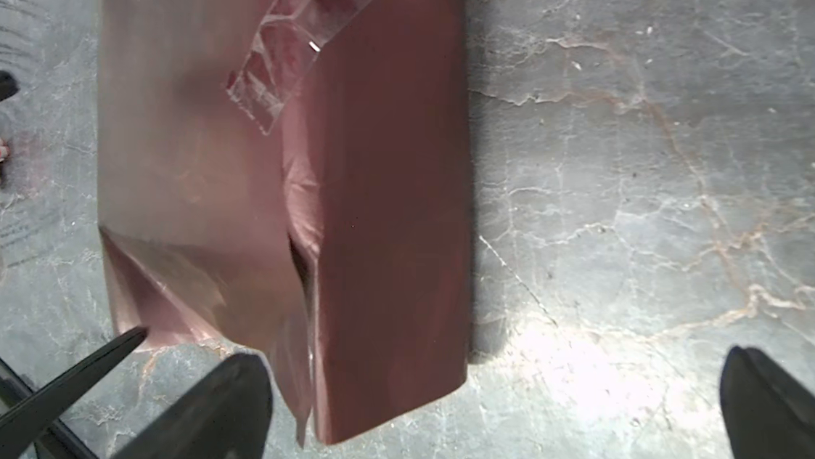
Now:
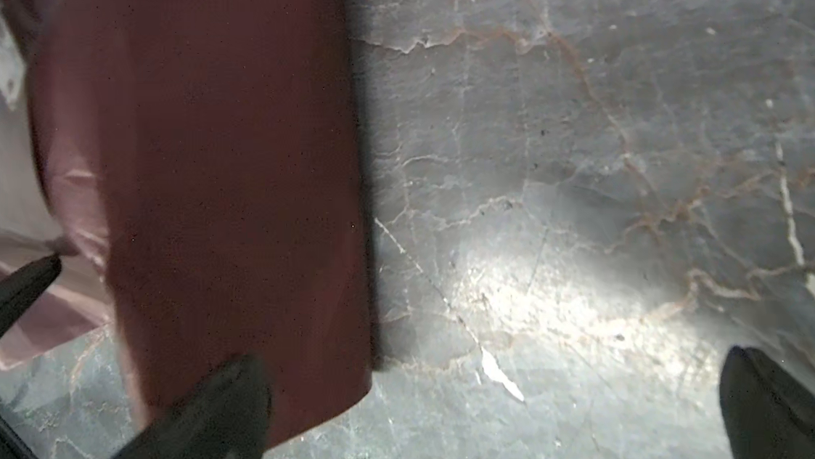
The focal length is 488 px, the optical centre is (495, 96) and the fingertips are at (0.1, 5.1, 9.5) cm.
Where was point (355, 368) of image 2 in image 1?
[457, 361]
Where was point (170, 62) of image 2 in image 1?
[371, 107]
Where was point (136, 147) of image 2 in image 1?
[345, 168]
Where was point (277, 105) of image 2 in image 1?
[427, 142]
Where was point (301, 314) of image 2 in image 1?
[429, 309]
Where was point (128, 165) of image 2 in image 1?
[338, 180]
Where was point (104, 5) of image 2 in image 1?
[332, 63]
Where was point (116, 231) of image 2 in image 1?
[327, 226]
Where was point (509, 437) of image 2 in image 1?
[592, 419]
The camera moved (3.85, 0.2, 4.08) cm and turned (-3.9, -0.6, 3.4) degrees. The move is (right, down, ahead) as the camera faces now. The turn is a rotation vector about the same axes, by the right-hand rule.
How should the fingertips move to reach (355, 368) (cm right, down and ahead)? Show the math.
Same point in image 1: (457, 361)
Lens distortion: small
Without the rotation = (457, 361) rotated by (3.9, 0.6, -3.4) degrees = (478, 321)
Shift in x = 478 - 355 = 123 px
Pixels from centre = 478 - 495 = -17 px
Depth = (focal length * move right - pixels from centre * move ahead) / shift = (488 * 3.85 - (-17) * 4.08) / 123 = (1878.8 - (-69.36)) / 123 = 1948.16 / 123 = 15.8 cm
Right of the camera: about -4.6 cm
Down from the camera: about 8.2 cm
Offset = (right, down, depth) - fingertips = (-4.6, 8.2, 15.8) - (0.1, 5.1, 9.5) = (-4.7, 3.1, 6.3) cm
Is that point where the fingertips would close? no
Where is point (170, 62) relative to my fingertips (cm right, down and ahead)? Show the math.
Same point in image 1: (371, 107)
Lens distortion: small
Without the rotation = (371, 107) rotated by (3.9, 0.6, -3.4) degrees = (376, 81)
Shift in x = 376 - 170 = 206 px
Pixels from centre = 376 - 495 = -119 px
Depth = (focal length * move right - pixels from centre * move ahead) / shift = (488 * 3.85 - (-119) * 4.08) / 206 = (1878.8 - (-485.52)) / 206 = 2364.32 / 206 = 11.5 cm
Right of the camera = (x - centre x) * depth / focal length = (170 - 495) * 11.5 / 488 = -7.7 cm
Down from the camera = (y - centre y) * depth / focal length = (62 - 96) * 11.5 / 488 = -0.8 cm
Offset = (right, down, depth) - fingertips = (-7.7, -0.8, 11.5) - (0.1, 5.1, 9.5) = (-7.8, -5.9, 2.0) cm
Is that point where the fingertips would close? no
